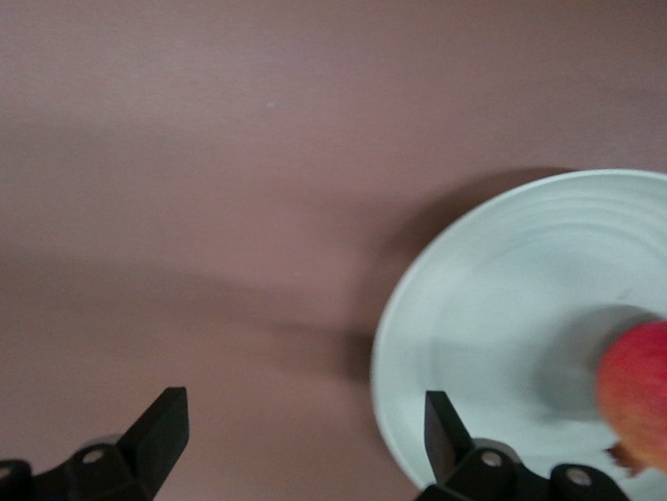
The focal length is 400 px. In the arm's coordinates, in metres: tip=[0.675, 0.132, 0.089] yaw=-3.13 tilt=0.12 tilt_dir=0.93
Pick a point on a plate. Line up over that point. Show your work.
Plate: pixel (503, 315)
Spot straight below the gripper: (327, 318)
Error right in the image ≈ 0.105 m
Error up in the image ≈ 0.005 m
Image right, in the arm's axes = (cos(yaw), sin(yaw)) = (cos(-3.13), sin(-3.13)) = (-1.000, -0.012)
Image up, in the arm's axes = (-sin(yaw), cos(yaw)) = (0.012, -1.000)
Move = error right × image right + error up × image up = 0.105 × (-1.000, -0.012) + 0.005 × (0.012, -1.000) = (-0.105, -0.006) m
Goal = tip + move = (0.675, 0.132) + (-0.105, -0.006) = (0.570, 0.126) m
Length of the move = √((-0.105)² + (-0.006)²) = 0.105 m
Lined up before the move (within 0.02 m)? 0.105 ≥ 0.02, so no
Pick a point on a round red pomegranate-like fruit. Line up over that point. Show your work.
Round red pomegranate-like fruit: pixel (633, 365)
Spot straight below the gripper: (327, 318)
Error right in the image ≈ 0.169 m
Error up in the image ≈ -0.016 m
Image right, in the arm's axes = (cos(yaw), sin(yaw)) = (cos(-3.13), sin(-3.13)) = (-1.000, -0.012)
Image up, in the arm's axes = (-sin(yaw), cos(yaw)) = (0.012, -1.000)
Move = error right × image right + error up × image up = 0.169 × (-1.000, -0.012) + (-0.016) × (0.012, -1.000) = (-0.169, 0.014) m
Goal = tip + move = (0.675, 0.132) + (-0.169, 0.014) = (0.506, 0.146) m
Length of the move = √((-0.169)² + 0.014²) = 0.170 m
Lined up before the move (within 0.02 m)? 0.170 ≥ 0.02, so no
